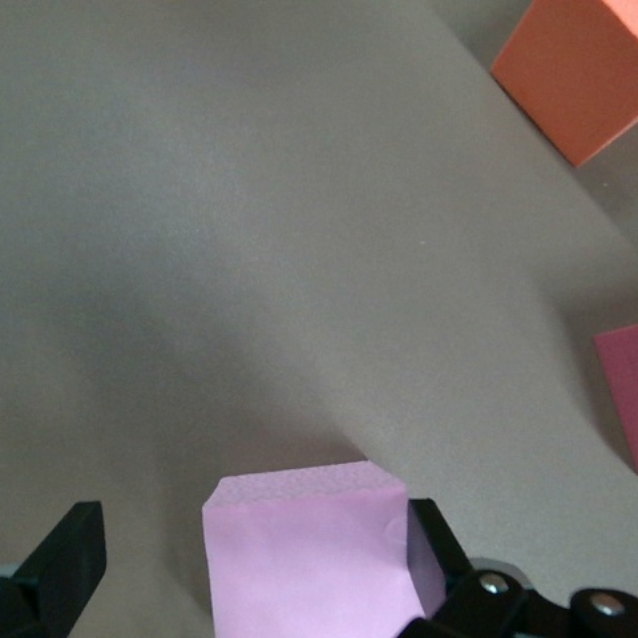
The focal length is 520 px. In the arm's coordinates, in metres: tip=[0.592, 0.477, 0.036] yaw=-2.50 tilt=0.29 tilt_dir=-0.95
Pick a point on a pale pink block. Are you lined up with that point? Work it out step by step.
Pale pink block: pixel (306, 544)
Going straight down, the gripper lands at: (256, 508)
Gap right in the image ≈ 0.014 m
Gap up in the image ≈ -0.006 m
Image right, in the arm's axes = (cos(yaw), sin(yaw)) = (cos(-2.50), sin(-2.50)) = (-0.801, -0.598)
Image up, in the arm's axes = (-sin(yaw), cos(yaw)) = (0.598, -0.801)
Move = gap right × image right + gap up × image up = 0.014 × (-0.801, -0.598) + (-0.006) × (0.598, -0.801) = (-0.015, -0.004) m
Target = tip + move = (0.592, 0.477) + (-0.015, -0.004) = (0.577, 0.473) m
Length of the move = √((-0.015)² + (-0.004)²) = 0.016 m
Lined up (within 0.02 m)? 0.016 < 0.02, so yes
